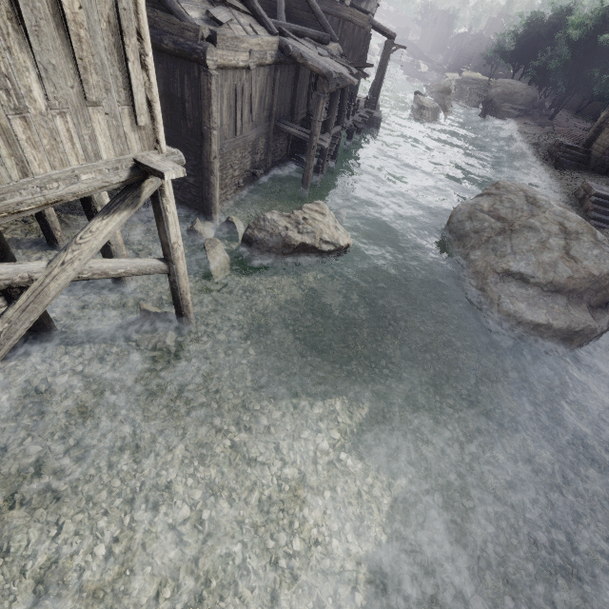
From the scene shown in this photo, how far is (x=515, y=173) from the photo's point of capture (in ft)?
83.8

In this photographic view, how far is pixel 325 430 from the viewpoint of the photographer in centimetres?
724

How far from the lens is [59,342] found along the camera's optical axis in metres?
7.22

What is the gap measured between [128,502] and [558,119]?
61.0 metres

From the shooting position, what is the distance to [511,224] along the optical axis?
12539mm

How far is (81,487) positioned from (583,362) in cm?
1446

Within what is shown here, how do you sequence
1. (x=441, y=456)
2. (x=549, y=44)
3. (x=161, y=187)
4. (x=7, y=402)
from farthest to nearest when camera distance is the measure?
(x=549, y=44)
(x=441, y=456)
(x=7, y=402)
(x=161, y=187)

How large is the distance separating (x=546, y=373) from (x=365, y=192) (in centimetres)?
1251

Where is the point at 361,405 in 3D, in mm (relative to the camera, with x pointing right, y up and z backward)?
(1470, -2631, -7906)

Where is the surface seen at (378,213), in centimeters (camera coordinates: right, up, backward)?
(393, 484, -1622)

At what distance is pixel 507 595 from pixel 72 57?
10714 mm

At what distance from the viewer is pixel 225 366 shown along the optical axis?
786 centimetres

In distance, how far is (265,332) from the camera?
895 cm

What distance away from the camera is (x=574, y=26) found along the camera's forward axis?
36094 millimetres

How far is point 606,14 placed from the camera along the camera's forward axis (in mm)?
32250

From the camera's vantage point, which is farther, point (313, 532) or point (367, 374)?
point (367, 374)

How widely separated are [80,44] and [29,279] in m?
3.07

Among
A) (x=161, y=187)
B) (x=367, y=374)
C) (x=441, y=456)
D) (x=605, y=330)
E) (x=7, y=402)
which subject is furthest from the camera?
(x=605, y=330)

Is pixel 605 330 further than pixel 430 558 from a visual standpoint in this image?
Yes

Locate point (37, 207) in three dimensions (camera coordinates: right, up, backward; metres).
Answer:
(-3.42, 1.24, -3.91)

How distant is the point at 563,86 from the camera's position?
3759 centimetres

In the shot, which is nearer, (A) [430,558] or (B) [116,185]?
(B) [116,185]

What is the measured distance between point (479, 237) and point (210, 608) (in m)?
14.4
